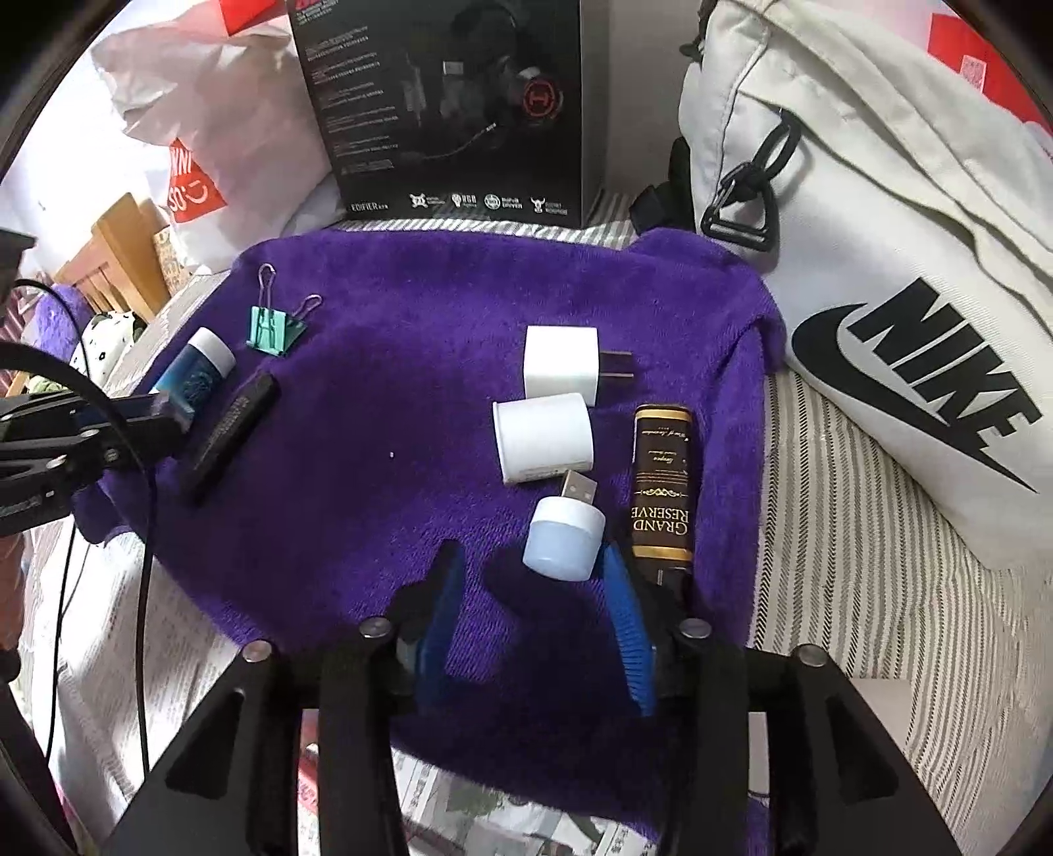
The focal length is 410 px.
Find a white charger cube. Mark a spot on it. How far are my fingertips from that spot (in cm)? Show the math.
Where the fingertips would meet: at (538, 559), depth ≈ 12.9 cm
White charger cube: at (563, 363), depth ≈ 14.9 cm
Forward = object depth - fingertip depth = 14.9 - 12.9 = 2.0 cm
Right of the fingertips ≈ 0.9 cm
Down from the fingertips ≈ -6.8 cm
Distance = sqrt(forward^2 + right^2 + down^2) = sqrt(2.0^2 + 0.9^2 + (-6.8)^2) = 7.1 cm
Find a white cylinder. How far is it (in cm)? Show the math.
Position in the image: (542, 437)
Edge pixels: (497, 445), (591, 431)
Size in the image = sqrt((591 - 497)^2 + (445 - 431)^2) = 95 px
Actual size ≈ 3.1 cm
Depth = focal length * actual size / size in the image = 410 * 3.1 / 95 = 13.4 cm
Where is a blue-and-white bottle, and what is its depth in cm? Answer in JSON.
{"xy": [197, 375], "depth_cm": 16.9}
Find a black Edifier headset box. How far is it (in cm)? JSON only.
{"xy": [447, 111], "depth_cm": 19.3}
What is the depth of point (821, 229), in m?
0.110
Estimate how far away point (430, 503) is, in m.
0.149
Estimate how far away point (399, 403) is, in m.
0.175
